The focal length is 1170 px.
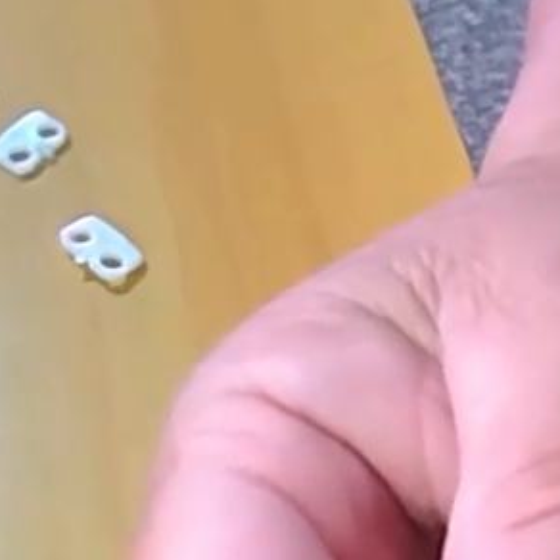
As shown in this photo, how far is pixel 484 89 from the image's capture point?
1100 millimetres

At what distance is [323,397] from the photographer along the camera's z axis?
0.12 meters

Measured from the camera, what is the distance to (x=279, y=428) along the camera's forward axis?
116 mm

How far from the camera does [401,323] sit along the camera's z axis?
0.414 ft

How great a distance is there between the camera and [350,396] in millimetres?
119

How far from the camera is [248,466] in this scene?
0.368 feet

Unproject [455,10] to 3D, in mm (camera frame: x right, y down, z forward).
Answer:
(168, -259, 1156)

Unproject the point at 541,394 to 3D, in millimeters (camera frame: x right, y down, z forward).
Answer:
(23, 10, 105)

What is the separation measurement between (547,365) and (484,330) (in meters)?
0.01

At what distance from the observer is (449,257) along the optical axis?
0.13m

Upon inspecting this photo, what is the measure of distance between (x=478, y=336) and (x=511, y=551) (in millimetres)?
31

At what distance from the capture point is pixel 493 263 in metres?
0.12

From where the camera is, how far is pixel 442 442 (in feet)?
0.39

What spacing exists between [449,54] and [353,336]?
40.76 inches

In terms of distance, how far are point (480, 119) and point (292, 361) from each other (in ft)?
3.17

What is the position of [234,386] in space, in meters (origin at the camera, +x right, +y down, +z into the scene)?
(-0.005, 0.011, 0.121)
